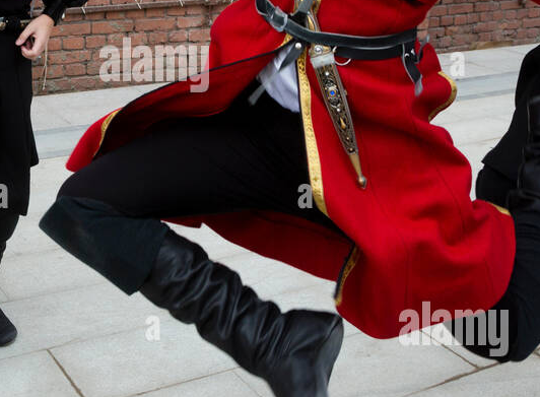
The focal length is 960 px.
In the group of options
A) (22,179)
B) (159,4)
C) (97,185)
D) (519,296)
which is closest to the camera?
(97,185)

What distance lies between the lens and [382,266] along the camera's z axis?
213 centimetres

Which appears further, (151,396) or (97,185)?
(151,396)

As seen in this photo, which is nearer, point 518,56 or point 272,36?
point 272,36

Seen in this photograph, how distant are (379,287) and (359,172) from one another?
255mm

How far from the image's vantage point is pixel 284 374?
7.04 ft

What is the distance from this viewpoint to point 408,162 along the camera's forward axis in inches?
87.6

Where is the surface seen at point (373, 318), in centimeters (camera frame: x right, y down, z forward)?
(23, 27, 224)

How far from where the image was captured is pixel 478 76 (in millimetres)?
8400

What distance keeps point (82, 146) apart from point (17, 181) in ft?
3.36

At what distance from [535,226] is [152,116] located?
1.12m

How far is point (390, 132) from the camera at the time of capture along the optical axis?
7.22 ft

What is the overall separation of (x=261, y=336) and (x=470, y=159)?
4.26 metres

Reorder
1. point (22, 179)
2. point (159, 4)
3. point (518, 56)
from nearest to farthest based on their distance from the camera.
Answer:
point (22, 179), point (159, 4), point (518, 56)

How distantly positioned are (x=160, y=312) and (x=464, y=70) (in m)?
5.47

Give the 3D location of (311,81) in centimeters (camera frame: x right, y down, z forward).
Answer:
(9, -26, 211)

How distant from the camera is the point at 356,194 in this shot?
2155 millimetres

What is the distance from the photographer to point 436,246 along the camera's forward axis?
2199 millimetres

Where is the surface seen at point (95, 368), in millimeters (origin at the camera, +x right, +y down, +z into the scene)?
(-622, 602, 3435)

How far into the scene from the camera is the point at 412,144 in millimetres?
2232

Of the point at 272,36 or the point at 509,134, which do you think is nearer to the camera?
the point at 272,36

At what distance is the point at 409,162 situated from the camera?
2.23m

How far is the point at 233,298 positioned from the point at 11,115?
4.55 feet
